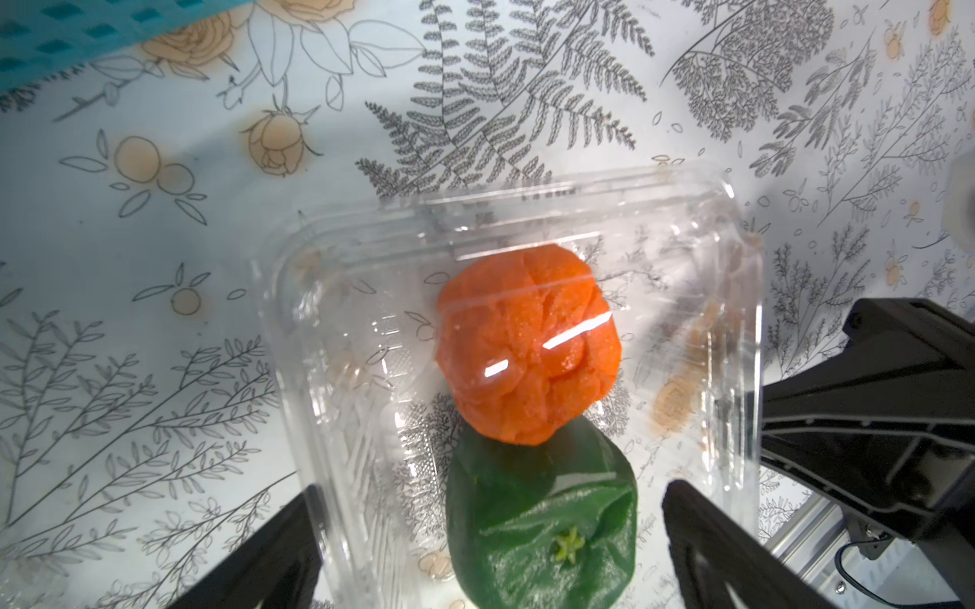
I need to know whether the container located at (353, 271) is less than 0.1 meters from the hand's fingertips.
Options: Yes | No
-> Yes
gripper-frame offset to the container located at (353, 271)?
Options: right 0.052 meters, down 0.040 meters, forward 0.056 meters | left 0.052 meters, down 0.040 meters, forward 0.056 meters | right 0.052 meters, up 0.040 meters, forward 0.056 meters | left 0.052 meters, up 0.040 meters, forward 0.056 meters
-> left 0.052 meters, up 0.040 meters, forward 0.056 meters
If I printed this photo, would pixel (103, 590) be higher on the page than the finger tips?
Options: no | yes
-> no
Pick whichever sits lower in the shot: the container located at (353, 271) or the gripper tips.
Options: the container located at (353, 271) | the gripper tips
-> the gripper tips
